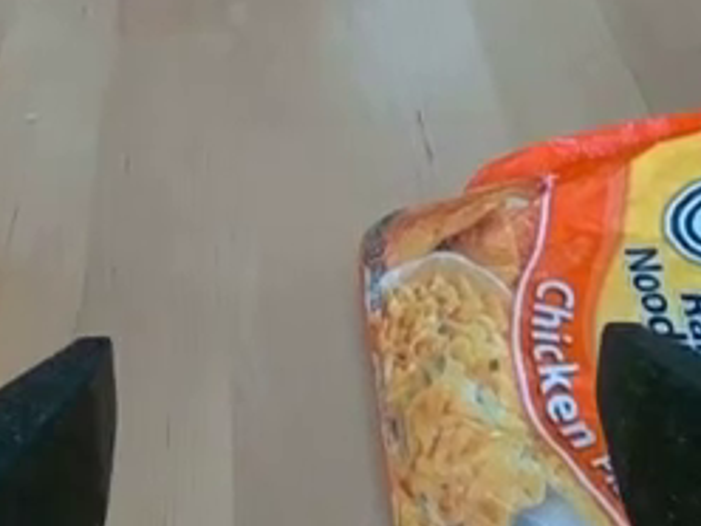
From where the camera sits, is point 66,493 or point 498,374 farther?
point 498,374

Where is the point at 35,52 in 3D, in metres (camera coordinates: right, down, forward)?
(-0.128, -0.085, 0.361)

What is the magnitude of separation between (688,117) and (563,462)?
0.107m

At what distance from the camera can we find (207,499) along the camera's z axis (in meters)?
0.239

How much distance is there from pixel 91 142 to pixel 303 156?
78 millimetres

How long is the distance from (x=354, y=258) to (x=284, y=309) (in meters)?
0.028

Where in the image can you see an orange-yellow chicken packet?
(580, 402)

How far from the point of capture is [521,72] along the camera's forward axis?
334 millimetres

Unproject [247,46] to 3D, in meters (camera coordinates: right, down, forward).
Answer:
(-0.040, -0.084, 0.352)

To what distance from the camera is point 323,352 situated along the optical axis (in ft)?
0.871

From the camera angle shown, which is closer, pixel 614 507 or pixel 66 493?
pixel 66 493

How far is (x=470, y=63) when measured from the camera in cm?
33.8

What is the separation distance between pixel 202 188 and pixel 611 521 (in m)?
0.171

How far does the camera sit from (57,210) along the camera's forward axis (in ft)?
1.004

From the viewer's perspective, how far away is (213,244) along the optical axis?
0.292m

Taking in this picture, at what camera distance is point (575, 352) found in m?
0.225

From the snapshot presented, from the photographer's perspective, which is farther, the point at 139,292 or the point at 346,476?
the point at 139,292

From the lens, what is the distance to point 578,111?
320 mm
